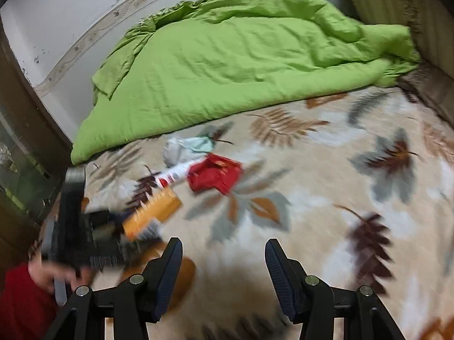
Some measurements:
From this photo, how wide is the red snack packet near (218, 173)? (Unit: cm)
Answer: 7.1cm
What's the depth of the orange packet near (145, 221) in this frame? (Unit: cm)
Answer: 27.3cm
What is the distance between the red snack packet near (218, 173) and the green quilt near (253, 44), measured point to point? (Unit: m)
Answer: 0.421m
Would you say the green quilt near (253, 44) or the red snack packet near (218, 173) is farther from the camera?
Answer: the green quilt
